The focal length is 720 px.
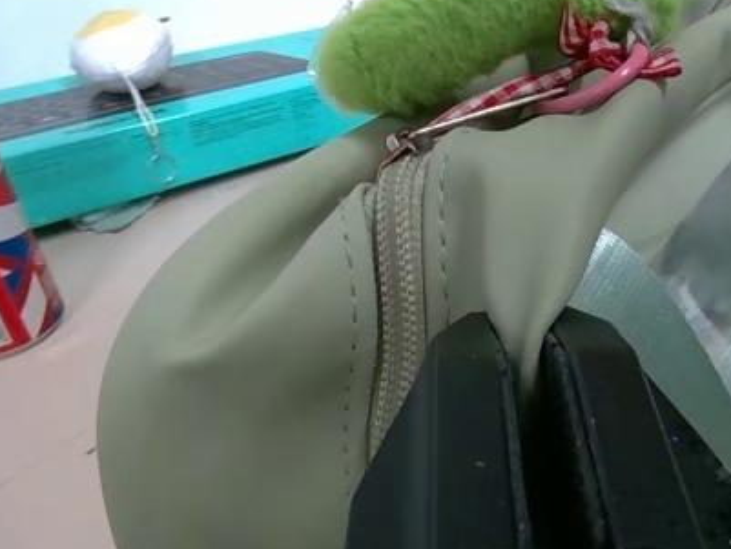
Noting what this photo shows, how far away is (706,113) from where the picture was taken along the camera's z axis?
0.137m

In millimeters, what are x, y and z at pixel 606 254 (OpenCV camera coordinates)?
(38, -3, 110)

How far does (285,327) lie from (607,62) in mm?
73

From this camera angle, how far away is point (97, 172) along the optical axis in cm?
45.0

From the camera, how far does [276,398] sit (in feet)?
0.357

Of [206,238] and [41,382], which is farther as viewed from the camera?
[41,382]

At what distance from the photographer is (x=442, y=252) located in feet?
0.347

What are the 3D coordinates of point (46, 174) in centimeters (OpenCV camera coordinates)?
(-17.9, -5.7, 43.8)

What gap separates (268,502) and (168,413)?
0.065 ft

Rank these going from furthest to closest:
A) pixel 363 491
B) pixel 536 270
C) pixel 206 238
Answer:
pixel 206 238 > pixel 536 270 > pixel 363 491

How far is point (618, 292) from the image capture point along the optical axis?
110 mm

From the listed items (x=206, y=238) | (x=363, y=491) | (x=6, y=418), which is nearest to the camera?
(x=363, y=491)

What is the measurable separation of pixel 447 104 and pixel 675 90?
42 millimetres

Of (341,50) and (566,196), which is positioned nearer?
(566,196)

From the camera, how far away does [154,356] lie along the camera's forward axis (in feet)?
0.367

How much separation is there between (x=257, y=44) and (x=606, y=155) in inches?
21.80

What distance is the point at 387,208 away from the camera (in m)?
0.111

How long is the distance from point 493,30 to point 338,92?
3.1 centimetres

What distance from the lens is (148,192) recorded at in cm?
46.6

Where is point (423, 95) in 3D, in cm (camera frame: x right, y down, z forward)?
(1.1, -3.3, 13.6)

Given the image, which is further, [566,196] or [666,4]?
[666,4]

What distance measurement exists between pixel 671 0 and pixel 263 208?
0.283 feet

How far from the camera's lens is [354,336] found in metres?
0.107
